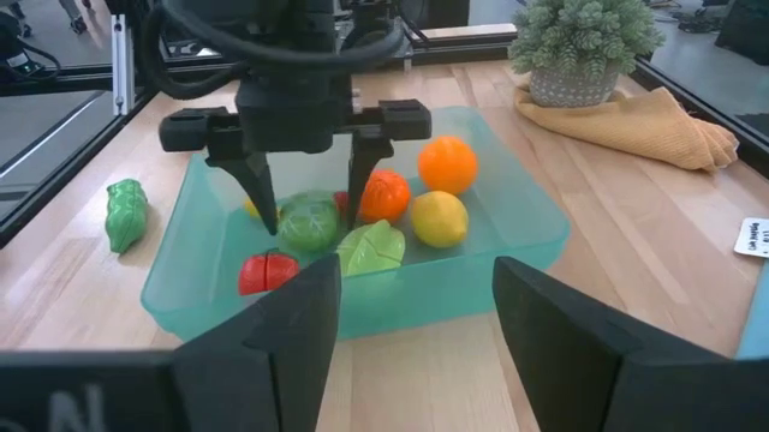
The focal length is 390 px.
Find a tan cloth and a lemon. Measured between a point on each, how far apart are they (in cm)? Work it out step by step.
Tan cloth: pixel (642, 125), depth ≈ 39.8 cm
Lemon: pixel (439, 211), depth ≈ 29.4 cm
Offset across the image ≈ 24.3 cm
Depth offset = 39.8 - 29.4 = 10.4 cm
Total distance = √(offset across the image² + depth offset²) = √(24.3² + 10.4²) = 26.4 cm
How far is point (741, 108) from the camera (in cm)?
209.4
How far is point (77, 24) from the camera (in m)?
3.770
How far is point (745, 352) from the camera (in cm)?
23.1
